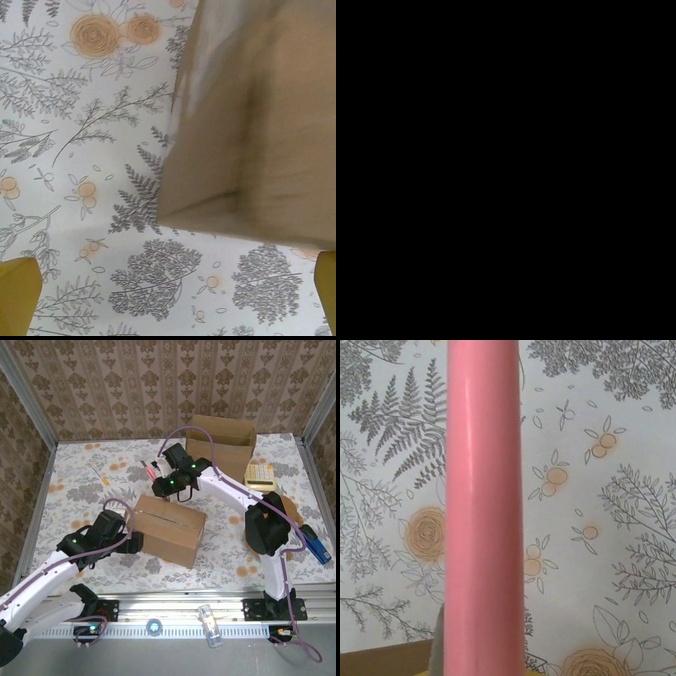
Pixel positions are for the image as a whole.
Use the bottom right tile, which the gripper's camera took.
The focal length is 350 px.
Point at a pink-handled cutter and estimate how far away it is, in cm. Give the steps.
Location: (484, 543)
Opposite edges: (446, 551), (522, 551)
Size in pixels = 522 - 446 = 76 px
Actual size: about 1.2 cm
Depth = focal length * actual size / size in pixels = 350 * 1.2 / 76 = 5.5 cm
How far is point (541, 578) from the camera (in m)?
0.223
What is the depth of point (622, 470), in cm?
21.2
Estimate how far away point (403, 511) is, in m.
0.269
